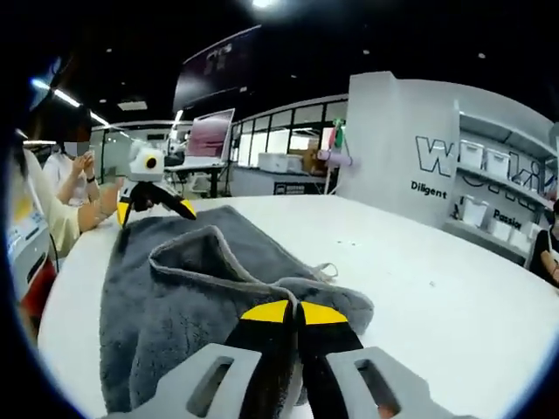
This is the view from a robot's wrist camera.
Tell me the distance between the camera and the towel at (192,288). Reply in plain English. The camera is 0.18 m from the towel at (192,288).
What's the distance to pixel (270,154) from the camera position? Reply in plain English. Depth: 2.31 m.
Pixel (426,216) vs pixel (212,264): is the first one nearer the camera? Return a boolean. false
